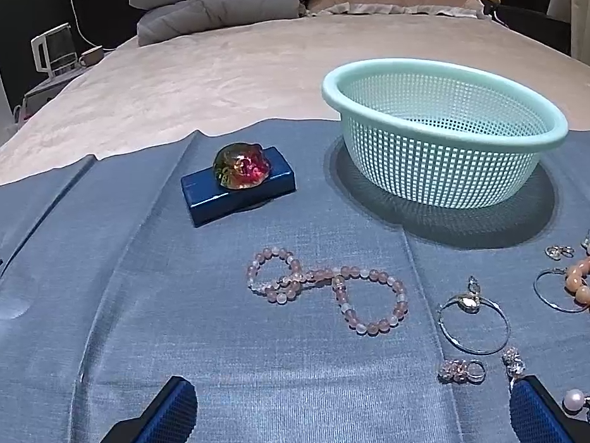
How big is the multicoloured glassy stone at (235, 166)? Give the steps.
Actual span ≈ 4.4 cm
Edges: (213, 172), (267, 159)
Apparent span = sqrt((267 - 213)^2 + (172 - 159)^2) = 56 px
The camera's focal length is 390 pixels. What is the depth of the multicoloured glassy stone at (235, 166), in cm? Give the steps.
Depth = focal length * actual span / apparent span = 390 * 4.4 / 56 = 30.6 cm
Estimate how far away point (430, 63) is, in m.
0.363
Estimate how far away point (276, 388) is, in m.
0.192
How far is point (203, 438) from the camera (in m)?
0.171
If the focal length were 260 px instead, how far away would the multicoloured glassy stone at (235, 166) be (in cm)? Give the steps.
Depth = focal length * actual span / apparent span = 260 * 4.4 / 56 = 20.4 cm
